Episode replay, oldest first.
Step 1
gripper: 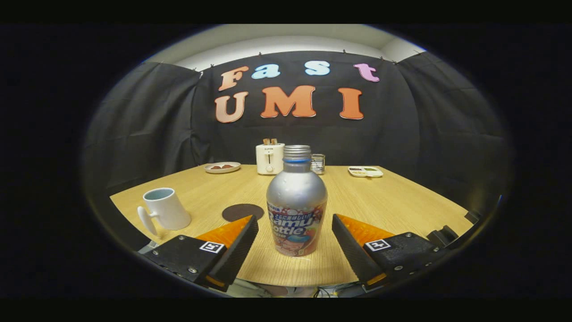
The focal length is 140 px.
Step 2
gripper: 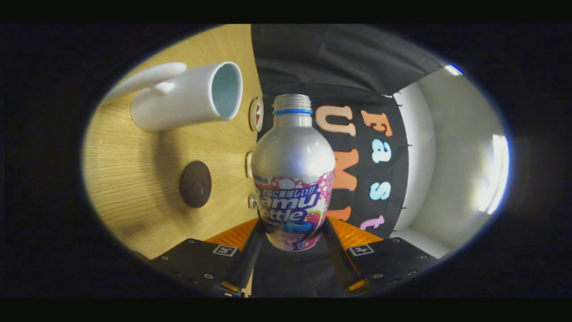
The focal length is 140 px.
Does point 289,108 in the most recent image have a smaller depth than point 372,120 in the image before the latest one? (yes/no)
Yes
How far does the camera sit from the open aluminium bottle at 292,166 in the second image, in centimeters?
8.8 centimetres
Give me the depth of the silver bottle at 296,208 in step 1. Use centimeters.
14.3 centimetres
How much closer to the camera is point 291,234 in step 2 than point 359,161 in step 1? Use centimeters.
83.2 centimetres
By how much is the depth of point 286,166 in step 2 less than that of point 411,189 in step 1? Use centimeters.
30.0 centimetres
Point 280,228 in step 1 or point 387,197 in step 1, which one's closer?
Point 280,228 in step 1
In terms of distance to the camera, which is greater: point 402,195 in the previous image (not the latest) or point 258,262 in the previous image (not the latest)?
Point 402,195 in the previous image (not the latest)
